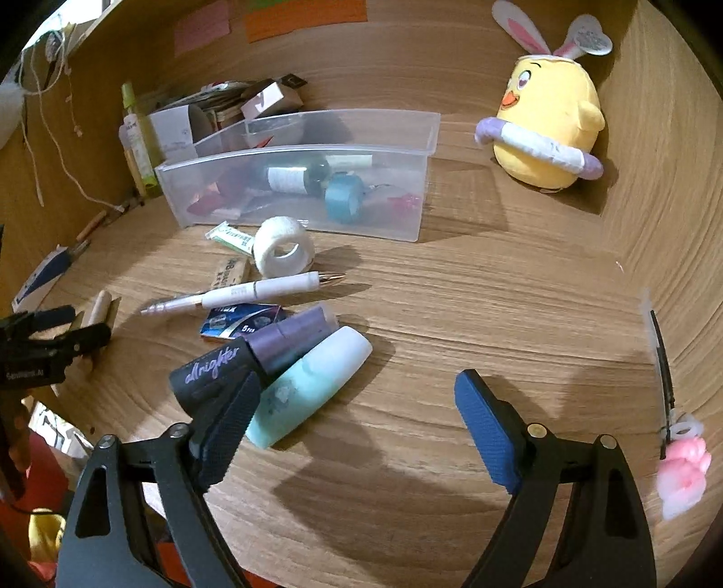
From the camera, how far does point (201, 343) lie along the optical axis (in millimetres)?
153

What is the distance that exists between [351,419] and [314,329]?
0.05 m

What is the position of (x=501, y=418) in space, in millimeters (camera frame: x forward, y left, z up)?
(73, -45, -37)

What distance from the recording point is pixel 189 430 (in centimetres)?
6.5

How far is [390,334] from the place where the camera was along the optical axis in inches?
5.88

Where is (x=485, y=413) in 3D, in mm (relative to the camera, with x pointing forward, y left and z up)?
(81, -43, -38)

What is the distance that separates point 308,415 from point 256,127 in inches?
14.15

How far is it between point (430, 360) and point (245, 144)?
0.36m

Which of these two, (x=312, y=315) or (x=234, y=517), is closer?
(x=234, y=517)

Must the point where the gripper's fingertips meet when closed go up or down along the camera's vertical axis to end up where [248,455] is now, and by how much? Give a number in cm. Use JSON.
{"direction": "down", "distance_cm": 3.4}

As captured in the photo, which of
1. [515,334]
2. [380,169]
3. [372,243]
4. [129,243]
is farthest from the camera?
[129,243]

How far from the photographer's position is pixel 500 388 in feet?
0.40

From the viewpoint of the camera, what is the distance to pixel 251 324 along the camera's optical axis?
0.15 m

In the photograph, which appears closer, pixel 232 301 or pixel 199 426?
pixel 199 426

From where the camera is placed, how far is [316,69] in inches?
12.78

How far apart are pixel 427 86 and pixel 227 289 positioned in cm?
39.0

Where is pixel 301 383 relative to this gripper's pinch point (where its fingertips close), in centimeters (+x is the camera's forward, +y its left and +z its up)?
(-1.4, 2.5, 0.1)

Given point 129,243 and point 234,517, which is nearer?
point 234,517

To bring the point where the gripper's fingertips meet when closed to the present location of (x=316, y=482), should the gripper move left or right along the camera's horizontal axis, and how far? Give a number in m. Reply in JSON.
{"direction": "left", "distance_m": 0.018}

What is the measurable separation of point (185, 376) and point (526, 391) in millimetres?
164

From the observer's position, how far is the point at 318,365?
12.2 centimetres

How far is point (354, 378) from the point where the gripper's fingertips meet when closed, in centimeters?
0.5

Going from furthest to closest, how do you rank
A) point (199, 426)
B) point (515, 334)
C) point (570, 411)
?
point (515, 334)
point (570, 411)
point (199, 426)

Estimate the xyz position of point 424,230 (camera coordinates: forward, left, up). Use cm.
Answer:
(21.5, -5.4, 5.6)

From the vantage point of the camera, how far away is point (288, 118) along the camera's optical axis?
288 millimetres

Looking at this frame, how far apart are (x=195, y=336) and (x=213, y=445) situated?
11.3 cm

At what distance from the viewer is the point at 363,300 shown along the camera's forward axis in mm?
169
